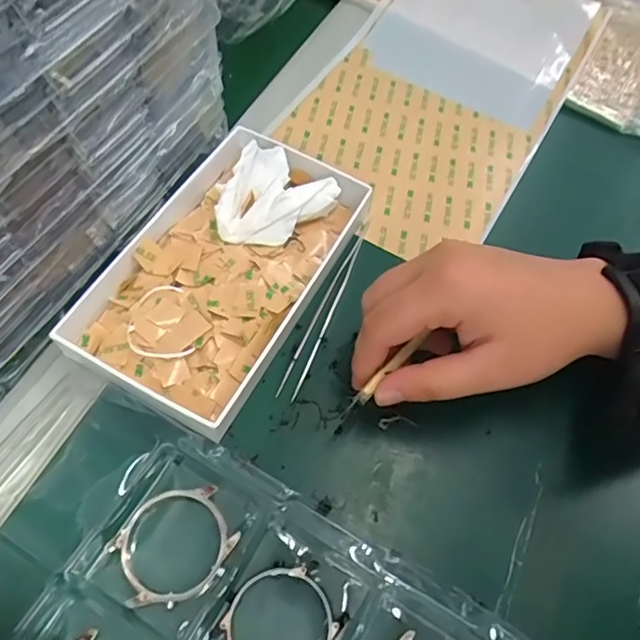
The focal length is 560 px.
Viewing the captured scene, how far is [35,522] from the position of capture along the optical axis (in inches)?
10.27

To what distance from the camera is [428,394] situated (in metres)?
0.263

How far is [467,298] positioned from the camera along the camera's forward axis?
0.244 m

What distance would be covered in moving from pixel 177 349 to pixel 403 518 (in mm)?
144

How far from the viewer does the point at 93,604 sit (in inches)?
9.63

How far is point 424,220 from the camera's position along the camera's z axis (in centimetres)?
36.1

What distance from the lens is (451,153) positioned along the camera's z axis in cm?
39.4

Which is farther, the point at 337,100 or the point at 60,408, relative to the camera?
the point at 337,100

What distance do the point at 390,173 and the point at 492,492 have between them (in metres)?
0.215

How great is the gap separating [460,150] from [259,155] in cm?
14.9

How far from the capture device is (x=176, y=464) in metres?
0.277

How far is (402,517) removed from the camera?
0.271 m

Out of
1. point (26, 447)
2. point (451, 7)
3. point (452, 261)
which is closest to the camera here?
point (452, 261)

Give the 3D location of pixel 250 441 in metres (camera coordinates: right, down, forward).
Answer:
(-0.035, 0.062, 0.284)

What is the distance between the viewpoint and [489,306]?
0.247 m

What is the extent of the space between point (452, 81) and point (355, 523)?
0.416 m

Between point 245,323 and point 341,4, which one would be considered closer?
point 245,323

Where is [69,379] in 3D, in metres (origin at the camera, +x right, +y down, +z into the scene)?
(-0.128, 0.031, 0.286)

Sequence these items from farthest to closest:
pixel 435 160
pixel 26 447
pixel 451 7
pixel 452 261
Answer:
pixel 451 7 → pixel 435 160 → pixel 26 447 → pixel 452 261

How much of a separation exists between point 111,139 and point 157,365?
11.6cm

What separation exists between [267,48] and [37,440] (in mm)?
358

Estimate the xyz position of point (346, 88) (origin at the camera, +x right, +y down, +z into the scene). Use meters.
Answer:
(0.020, -0.173, 0.418)

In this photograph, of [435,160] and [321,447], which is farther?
[435,160]
